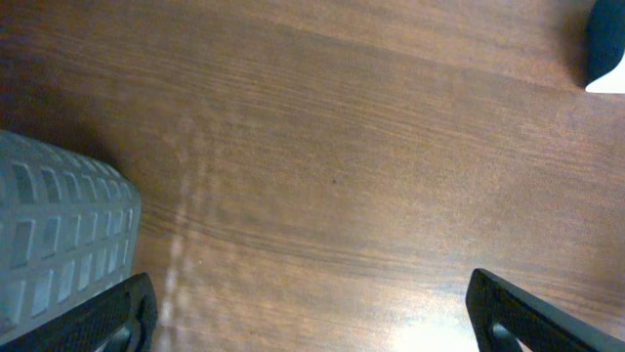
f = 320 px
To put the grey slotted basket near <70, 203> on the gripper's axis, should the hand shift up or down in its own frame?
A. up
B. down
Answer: B. down
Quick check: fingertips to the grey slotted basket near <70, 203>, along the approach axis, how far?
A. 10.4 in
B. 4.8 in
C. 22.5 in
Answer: B. 4.8 in
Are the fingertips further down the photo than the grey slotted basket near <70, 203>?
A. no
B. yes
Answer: B. yes
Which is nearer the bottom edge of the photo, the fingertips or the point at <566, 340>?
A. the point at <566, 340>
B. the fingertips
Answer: A. the point at <566, 340>
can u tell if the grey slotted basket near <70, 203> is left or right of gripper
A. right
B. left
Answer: B. left
